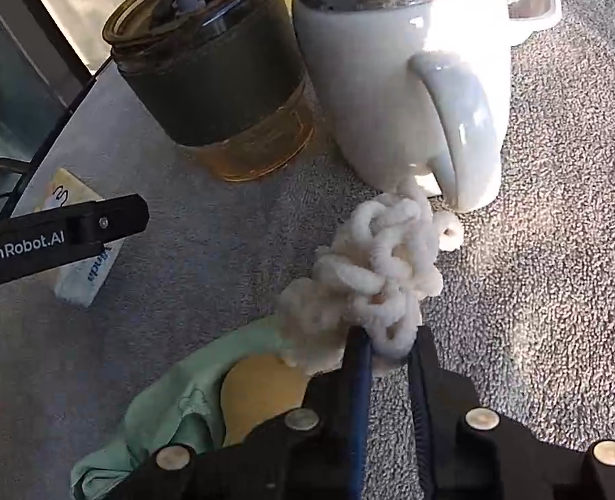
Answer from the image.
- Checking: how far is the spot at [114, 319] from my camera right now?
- 22.3 cm.
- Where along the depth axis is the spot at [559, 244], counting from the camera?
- 15.7 cm.
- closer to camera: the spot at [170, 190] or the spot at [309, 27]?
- The spot at [309, 27].
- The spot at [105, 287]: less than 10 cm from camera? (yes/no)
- No.
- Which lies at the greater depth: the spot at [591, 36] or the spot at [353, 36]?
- The spot at [591, 36].
